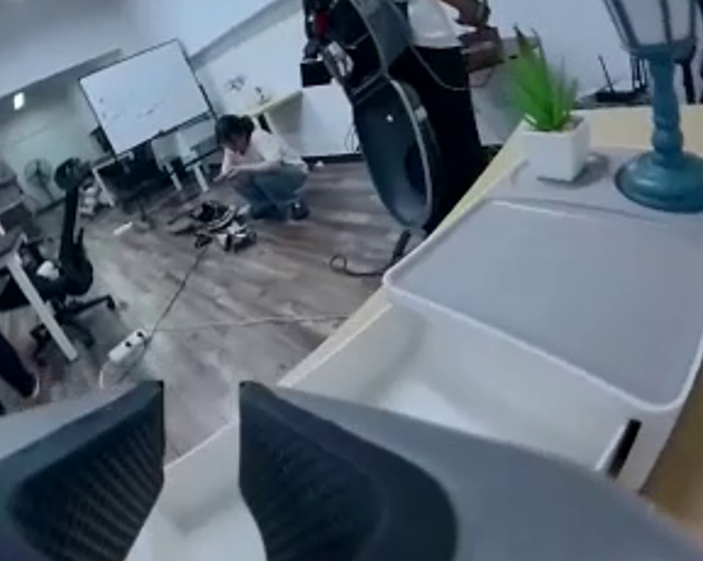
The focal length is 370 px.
Which has the larger depth value, pixel (x=20, y=352) or pixel (x=201, y=491)?
pixel (x=20, y=352)

Is it pixel (x=45, y=54) or pixel (x=259, y=152) that's closer to the camera?
pixel (x=259, y=152)

Give me the depth of pixel (x=167, y=132). In m, please. Round it.
3.3

Measure the straight-line distance from pixel (x=20, y=352) to pixel (x=201, y=491). In m, please. Round it.
2.6

what depth is pixel (x=335, y=376) at
In m, please. Round it.
0.3

Checking: how far is pixel (x=306, y=237) from my camera right now in m? Round it.
2.2

